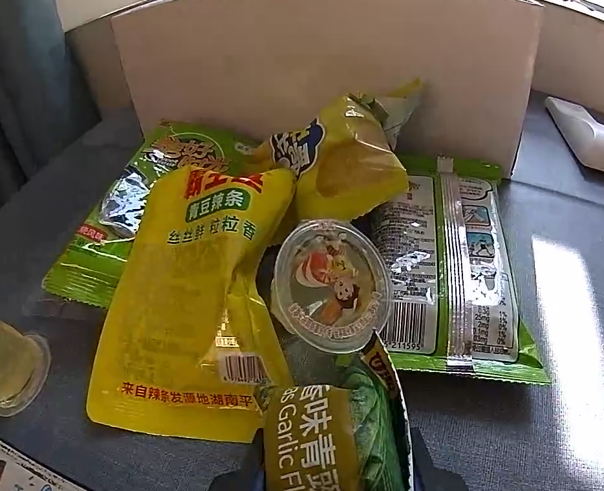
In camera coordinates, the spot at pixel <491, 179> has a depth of 0.215 metres.
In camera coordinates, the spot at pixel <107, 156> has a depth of 0.318 metres.
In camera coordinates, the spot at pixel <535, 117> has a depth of 0.325 metres.
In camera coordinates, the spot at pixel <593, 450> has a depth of 0.103 metres.
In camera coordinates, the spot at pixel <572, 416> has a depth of 0.115 metres.
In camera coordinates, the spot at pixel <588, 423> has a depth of 0.112 metres.
